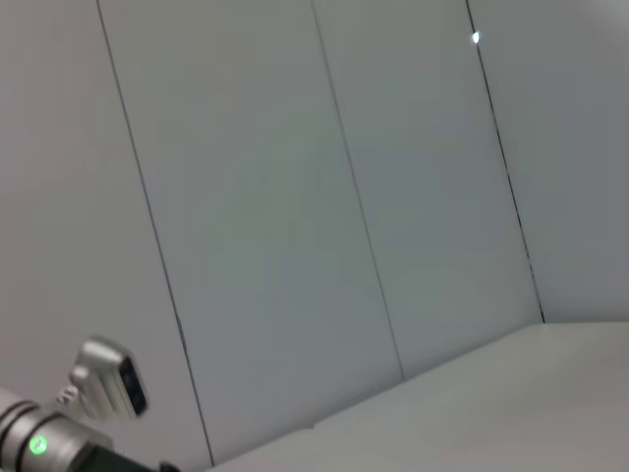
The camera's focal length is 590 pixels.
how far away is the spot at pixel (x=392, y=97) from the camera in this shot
115.4cm
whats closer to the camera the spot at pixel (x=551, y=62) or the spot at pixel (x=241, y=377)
the spot at pixel (x=241, y=377)
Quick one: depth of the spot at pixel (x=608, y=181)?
108.4cm
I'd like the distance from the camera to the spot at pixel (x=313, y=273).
102.2cm
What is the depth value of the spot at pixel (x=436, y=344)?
113.4cm
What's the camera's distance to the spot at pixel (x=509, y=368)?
99.5cm
